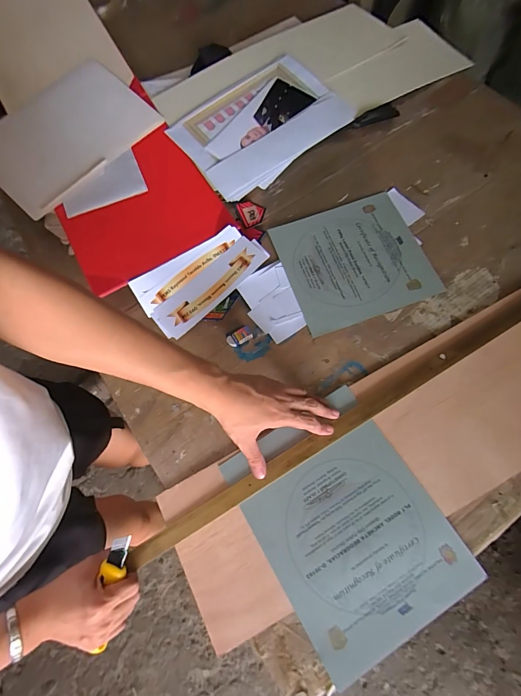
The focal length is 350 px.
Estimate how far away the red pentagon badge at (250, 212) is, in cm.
62.5
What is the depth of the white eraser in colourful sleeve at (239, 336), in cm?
54.1
